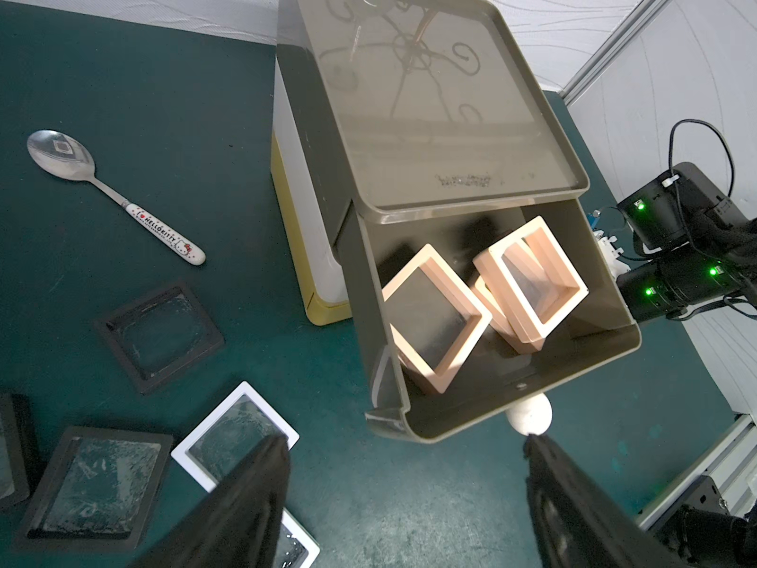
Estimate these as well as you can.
Left or right: which direction should I push the white ball knob to widen its gap from the photo's centre line? Answer in JSON.
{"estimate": "right"}
With col = 1 - int(2 * x / width), which index would the white ball knob get, column 1 or column 0? Answer in JSON.
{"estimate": "column 0"}
